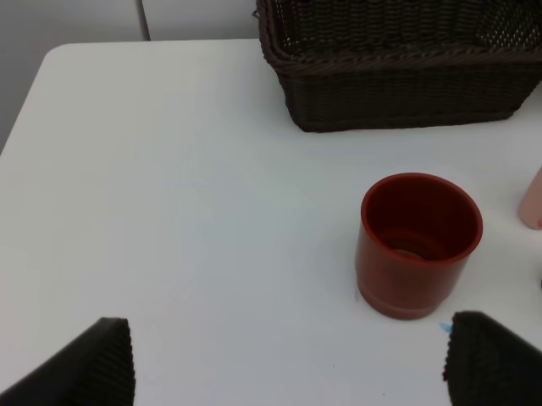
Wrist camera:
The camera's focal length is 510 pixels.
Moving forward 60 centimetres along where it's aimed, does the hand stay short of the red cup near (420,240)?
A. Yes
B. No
B. No

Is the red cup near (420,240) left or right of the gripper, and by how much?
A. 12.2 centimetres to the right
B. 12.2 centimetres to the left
A. 12.2 centimetres to the right

